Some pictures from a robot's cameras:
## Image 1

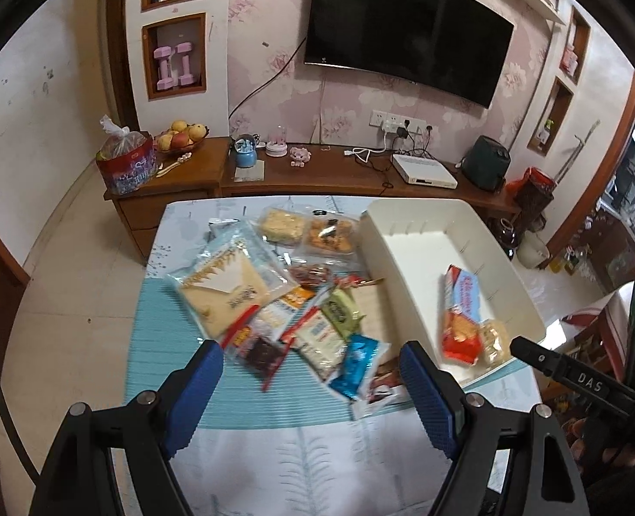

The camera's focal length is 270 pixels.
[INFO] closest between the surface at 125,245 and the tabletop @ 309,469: the tabletop @ 309,469
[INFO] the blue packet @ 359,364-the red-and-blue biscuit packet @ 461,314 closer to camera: the blue packet
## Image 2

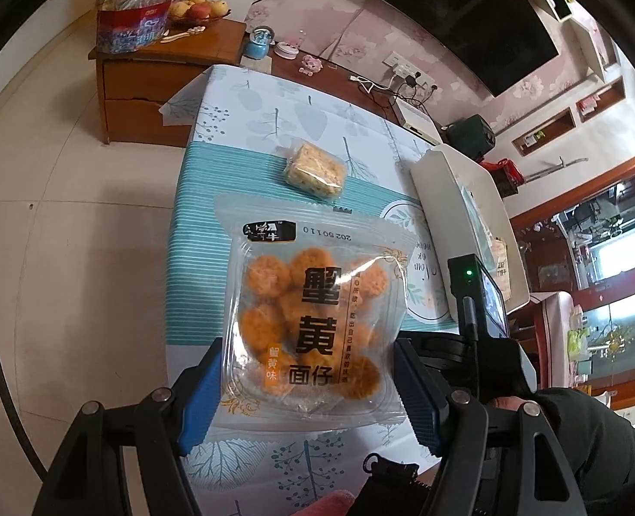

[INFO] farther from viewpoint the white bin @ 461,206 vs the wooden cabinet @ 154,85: the wooden cabinet
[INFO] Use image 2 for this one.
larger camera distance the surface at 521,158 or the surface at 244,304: the surface at 521,158
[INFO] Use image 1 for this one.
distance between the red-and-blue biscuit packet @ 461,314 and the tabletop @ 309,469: 0.299 meters
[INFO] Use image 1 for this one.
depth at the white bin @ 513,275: 0.368 meters
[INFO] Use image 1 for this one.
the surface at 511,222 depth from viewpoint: 1.405 meters
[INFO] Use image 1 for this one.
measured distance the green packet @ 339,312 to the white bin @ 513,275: 0.315 meters
